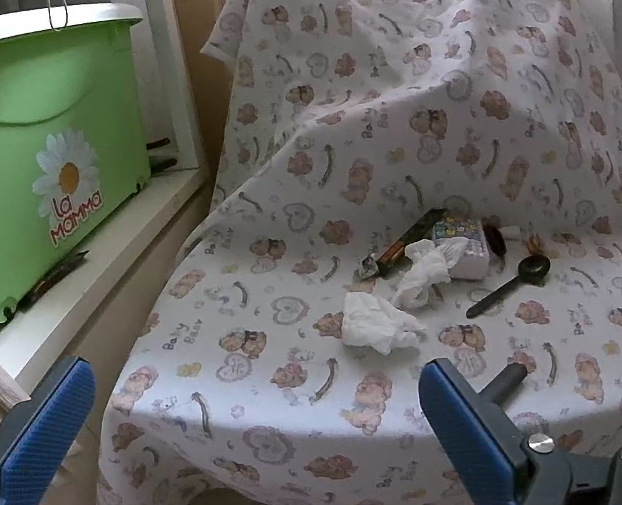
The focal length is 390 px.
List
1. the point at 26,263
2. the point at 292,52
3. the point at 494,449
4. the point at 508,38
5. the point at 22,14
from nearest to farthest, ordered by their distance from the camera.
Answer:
the point at 494,449 < the point at 22,14 < the point at 26,263 < the point at 508,38 < the point at 292,52

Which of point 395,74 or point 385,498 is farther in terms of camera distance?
point 395,74

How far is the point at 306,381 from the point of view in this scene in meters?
0.253

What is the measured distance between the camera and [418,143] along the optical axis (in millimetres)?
350

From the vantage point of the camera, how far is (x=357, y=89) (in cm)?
42.5

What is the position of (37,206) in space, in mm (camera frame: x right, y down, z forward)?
(-268, -46, 309)

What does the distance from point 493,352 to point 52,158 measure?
0.438m

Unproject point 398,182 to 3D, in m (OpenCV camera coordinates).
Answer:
(0.088, -0.069, 0.374)

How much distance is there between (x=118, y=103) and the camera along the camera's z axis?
43.2 centimetres

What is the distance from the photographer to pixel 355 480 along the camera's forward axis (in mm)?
232

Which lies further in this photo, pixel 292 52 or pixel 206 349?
pixel 292 52

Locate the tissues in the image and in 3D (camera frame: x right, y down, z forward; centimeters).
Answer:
[427,272], at (9.4, 1.6, 30.2)

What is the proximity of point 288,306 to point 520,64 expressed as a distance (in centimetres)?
35.4

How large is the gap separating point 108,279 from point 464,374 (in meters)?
0.345

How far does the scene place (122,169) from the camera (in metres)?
0.466

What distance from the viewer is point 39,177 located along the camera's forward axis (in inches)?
12.00

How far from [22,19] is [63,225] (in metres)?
0.227

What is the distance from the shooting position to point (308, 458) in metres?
0.223
